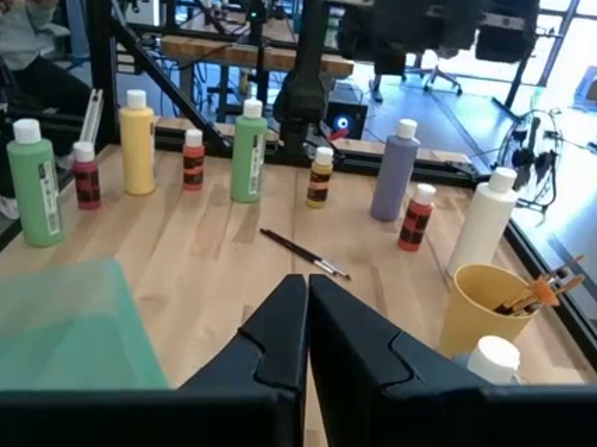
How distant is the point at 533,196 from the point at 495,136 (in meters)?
1.066

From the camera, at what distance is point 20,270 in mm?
532

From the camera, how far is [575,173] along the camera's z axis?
3.364 m

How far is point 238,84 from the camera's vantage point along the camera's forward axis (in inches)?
118.90

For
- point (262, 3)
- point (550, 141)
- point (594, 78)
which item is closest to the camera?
point (262, 3)

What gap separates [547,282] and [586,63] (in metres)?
5.022

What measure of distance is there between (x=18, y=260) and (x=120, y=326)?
187 mm

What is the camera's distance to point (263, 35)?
1749mm

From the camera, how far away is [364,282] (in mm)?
609

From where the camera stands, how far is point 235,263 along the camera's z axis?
0.605m

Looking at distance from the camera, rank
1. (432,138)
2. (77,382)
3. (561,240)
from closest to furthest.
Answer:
(77,382)
(561,240)
(432,138)

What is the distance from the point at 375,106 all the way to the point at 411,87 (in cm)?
96.5

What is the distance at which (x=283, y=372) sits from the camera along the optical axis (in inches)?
2.45

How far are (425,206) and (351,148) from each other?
1.157ft

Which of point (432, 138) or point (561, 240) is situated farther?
point (432, 138)

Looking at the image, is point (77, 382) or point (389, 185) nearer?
point (77, 382)

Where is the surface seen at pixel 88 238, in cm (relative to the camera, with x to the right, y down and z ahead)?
(-28.8, 2.0, 60.7)

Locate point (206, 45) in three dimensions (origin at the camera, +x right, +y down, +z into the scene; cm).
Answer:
(-36.1, -69.4, 174.5)

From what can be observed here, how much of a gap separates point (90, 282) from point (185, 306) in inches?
4.26

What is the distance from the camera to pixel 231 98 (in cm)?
317.1

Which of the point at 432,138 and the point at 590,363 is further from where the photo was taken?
the point at 432,138

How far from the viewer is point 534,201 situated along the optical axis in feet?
9.052

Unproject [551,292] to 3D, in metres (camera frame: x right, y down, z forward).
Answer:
(0.235, 0.064, 0.436)
